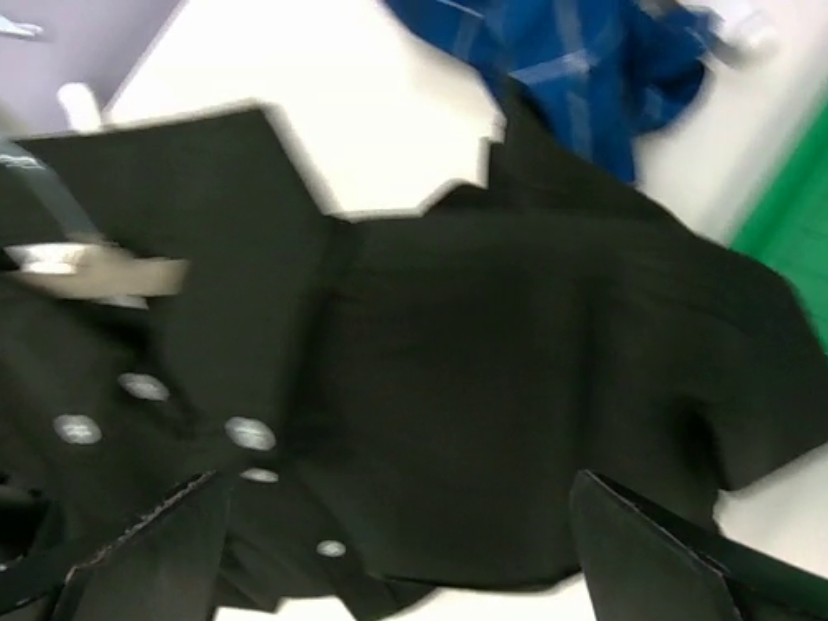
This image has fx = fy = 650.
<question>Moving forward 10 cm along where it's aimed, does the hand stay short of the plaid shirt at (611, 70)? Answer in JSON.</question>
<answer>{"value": true}</answer>
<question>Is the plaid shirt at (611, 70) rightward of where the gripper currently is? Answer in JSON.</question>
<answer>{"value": true}</answer>
